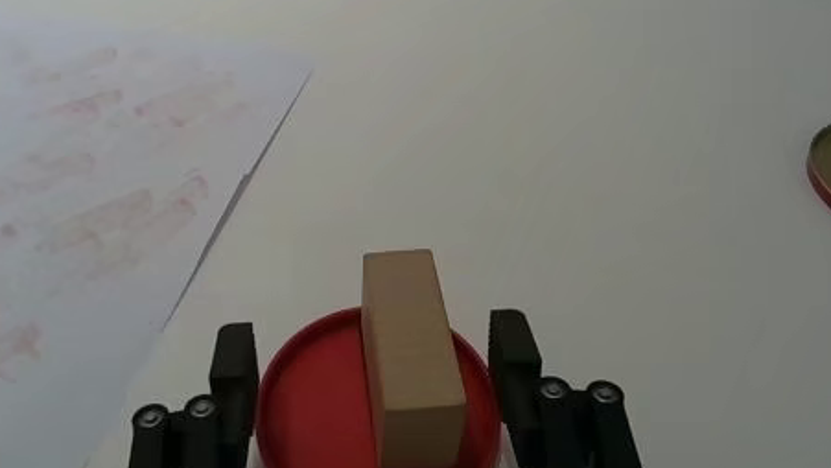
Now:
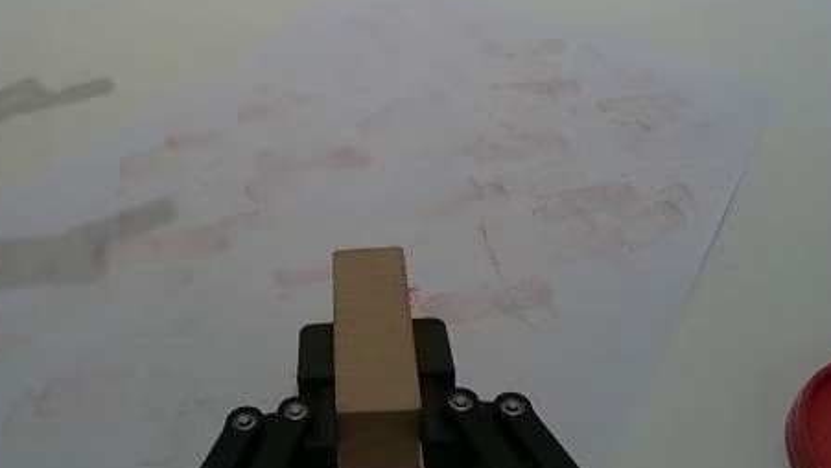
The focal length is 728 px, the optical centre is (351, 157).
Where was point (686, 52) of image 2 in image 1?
[239, 32]
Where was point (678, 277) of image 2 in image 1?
[175, 278]
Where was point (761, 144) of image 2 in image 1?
[291, 113]
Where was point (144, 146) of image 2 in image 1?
out of view
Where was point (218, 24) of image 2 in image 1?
out of view
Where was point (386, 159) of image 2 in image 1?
out of view
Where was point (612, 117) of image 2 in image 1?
[147, 120]
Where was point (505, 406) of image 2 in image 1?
on the gripper
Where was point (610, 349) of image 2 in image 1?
[86, 377]
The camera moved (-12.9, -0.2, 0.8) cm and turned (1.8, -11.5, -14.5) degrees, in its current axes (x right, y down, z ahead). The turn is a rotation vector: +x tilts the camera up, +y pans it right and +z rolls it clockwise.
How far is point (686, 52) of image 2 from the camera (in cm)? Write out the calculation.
In image 1: (239, 32)
Lens distortion: small
Without the rotation = (239, 32) rotated by (-1.8, 11.5, 14.5) degrees = (416, 51)
Parallax in x = 416 - 686 = -270 px
Pixels from centre = 416 - 351 = 65 px
Depth = (focal length * move right - pixels from centre * move ahead) / parallax = (728 * (-12.9) - 65 * 0.8) / (-270) = (-9391.2 - 52) / (-270) = -9443.2 / (-270) = 35.0 cm
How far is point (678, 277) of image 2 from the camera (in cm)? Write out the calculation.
In image 1: (175, 278)
Lens distortion: small
Without the rotation = (175, 278) rotated by (-1.8, 11.5, 14.5) degrees = (296, 269)
Parallax in x = 296 - 678 = -382 px
Pixels from centre = 296 - 351 = -55 px
Depth = (focal length * move right - pixels from centre * move ahead) / parallax = (728 * (-12.9) - (-55) * 0.8) / (-382) = (-9391.2 - (-44)) / (-382) = -9347.2 / (-382) = 24.5 cm
